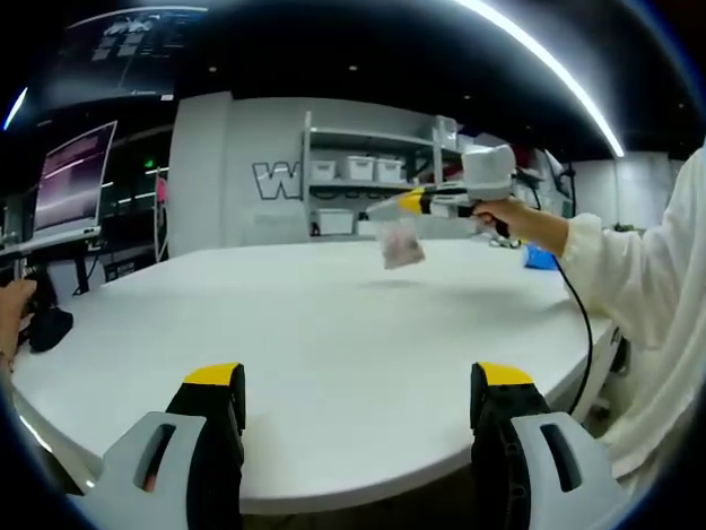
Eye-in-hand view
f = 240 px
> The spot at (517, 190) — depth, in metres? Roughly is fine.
Around 2.78 metres.
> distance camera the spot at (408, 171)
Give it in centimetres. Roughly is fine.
Around 304 centimetres.
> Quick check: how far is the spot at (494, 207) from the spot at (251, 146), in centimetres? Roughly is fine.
Around 291 centimetres.
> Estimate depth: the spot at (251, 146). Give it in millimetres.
Around 2448 millimetres.
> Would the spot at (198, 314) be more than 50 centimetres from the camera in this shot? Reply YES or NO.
NO.
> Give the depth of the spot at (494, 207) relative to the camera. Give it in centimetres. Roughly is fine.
Around 28 centimetres.
